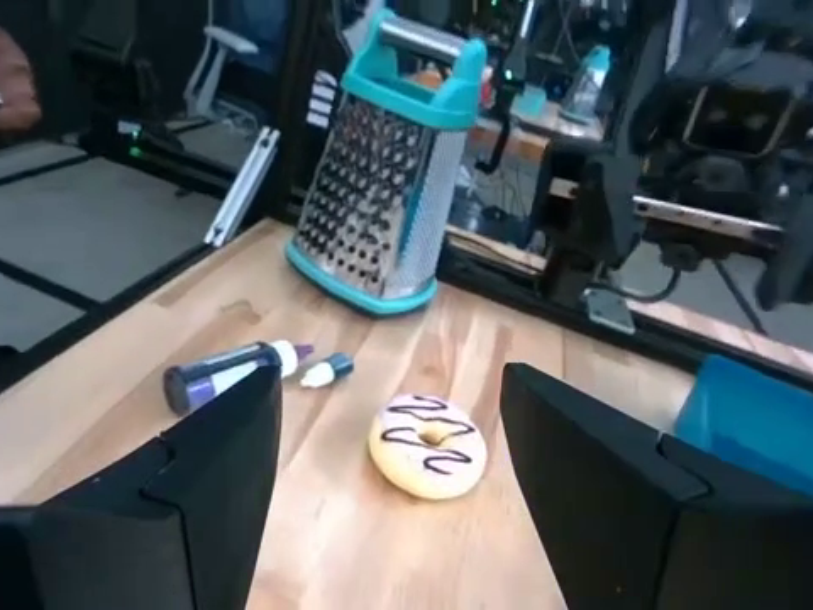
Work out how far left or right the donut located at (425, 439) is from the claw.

That's 0.040 meters to the right.

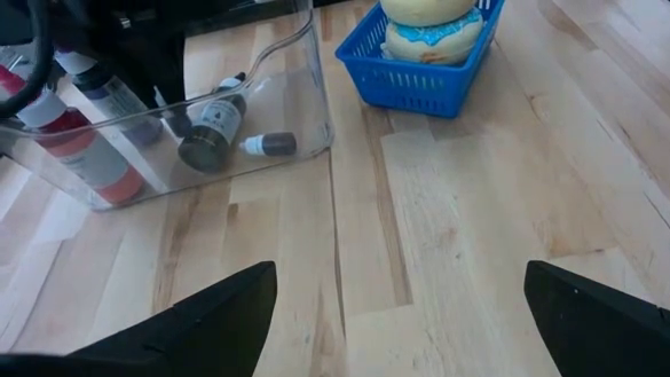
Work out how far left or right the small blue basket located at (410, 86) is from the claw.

That's 0.022 meters to the right.

